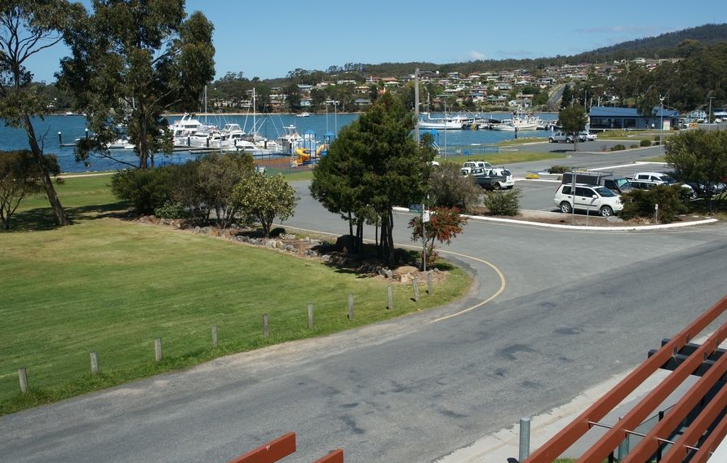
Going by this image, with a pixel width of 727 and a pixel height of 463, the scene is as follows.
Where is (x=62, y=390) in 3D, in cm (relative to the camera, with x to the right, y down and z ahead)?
(-642, 341, 1492)

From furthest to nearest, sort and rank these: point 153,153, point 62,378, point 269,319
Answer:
1. point 153,153
2. point 269,319
3. point 62,378

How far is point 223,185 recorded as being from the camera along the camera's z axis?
36.2 metres

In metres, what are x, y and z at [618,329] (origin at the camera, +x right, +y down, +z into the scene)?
(6.66, 2.57, 17.88)

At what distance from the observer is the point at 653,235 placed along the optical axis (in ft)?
103

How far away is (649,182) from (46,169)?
36.3 metres

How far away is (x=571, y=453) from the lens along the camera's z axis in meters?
10.9

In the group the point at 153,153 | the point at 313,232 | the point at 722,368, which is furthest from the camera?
the point at 153,153

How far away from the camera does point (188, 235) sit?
36.5 meters

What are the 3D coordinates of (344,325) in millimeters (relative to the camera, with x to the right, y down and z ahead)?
(-521, 2625, 19276)

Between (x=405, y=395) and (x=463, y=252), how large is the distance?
1580 cm

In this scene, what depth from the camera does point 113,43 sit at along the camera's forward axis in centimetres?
4301

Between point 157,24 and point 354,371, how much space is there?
34.6m

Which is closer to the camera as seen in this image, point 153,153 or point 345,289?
point 345,289

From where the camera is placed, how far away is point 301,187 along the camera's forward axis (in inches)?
2098

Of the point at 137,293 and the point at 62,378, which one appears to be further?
the point at 137,293

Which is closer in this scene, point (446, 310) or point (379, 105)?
point (446, 310)

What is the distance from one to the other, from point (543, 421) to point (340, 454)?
8.19m

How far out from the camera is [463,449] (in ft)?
37.8

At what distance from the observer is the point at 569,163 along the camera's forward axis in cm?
6711

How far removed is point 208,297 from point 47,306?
524cm

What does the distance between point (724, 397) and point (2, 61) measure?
1625 inches

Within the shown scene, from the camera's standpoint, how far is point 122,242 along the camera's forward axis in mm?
35147
